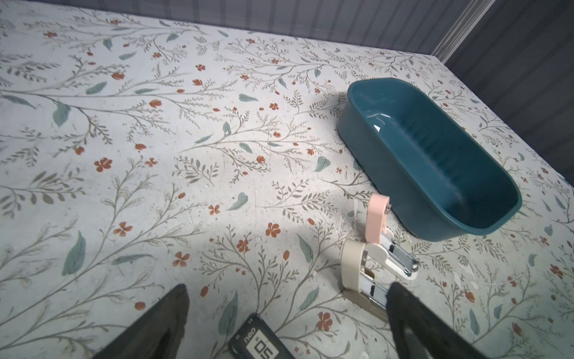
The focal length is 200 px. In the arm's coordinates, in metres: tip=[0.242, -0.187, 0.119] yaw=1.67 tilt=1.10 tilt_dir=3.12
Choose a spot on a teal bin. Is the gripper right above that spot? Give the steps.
Teal bin: pixel (453, 193)
Going straight down, the gripper lands at: (258, 314)
Error right in the image ≈ 0.300 m
Error up in the image ≈ 0.154 m
Image right, in the arm's axes = (cos(yaw), sin(yaw)) = (cos(1.67), sin(1.67)) = (-0.099, 0.995)
Image up, in the arm's axes = (-sin(yaw), cos(yaw)) = (-0.995, -0.099)
Move = error right · image right + error up · image up = 0.300 · (-0.099, 0.995) + 0.154 · (-0.995, -0.099) = (-0.183, 0.283) m
Goal = tip + move = (0.242, -0.187) + (-0.183, 0.283) = (0.059, 0.096) m
Length of the move = √((-0.183)² + 0.283²) = 0.337 m
Lined up (within 0.02 m)? 0.337 ≥ 0.02, so no
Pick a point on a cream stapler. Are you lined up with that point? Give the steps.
Cream stapler: pixel (363, 292)
Going straight down, the gripper lands at: (258, 314)
Error right in the image ≈ 0.097 m
Error up in the image ≈ 0.015 m
Image right, in the arm's axes = (cos(yaw), sin(yaw)) = (cos(1.67), sin(1.67)) = (-0.099, 0.995)
Image up, in the arm's axes = (-sin(yaw), cos(yaw)) = (-0.995, -0.099)
Move = error right · image right + error up · image up = 0.097 · (-0.099, 0.995) + 0.015 · (-0.995, -0.099) = (-0.025, 0.095) m
Goal = tip + move = (0.242, -0.187) + (-0.025, 0.095) = (0.217, -0.092) m
Length of the move = √((-0.025)² + 0.095²) = 0.098 m
Lined up (within 0.02 m)? 0.098 ≥ 0.02, so no
